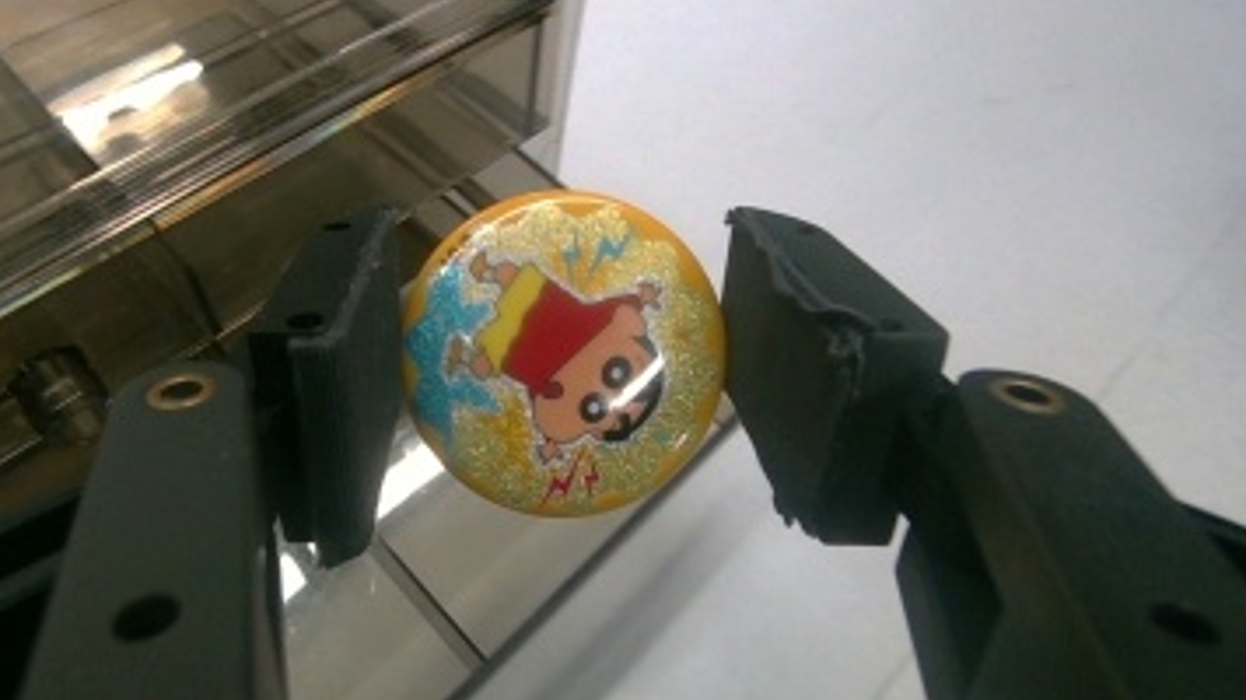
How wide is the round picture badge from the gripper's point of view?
4.1cm.
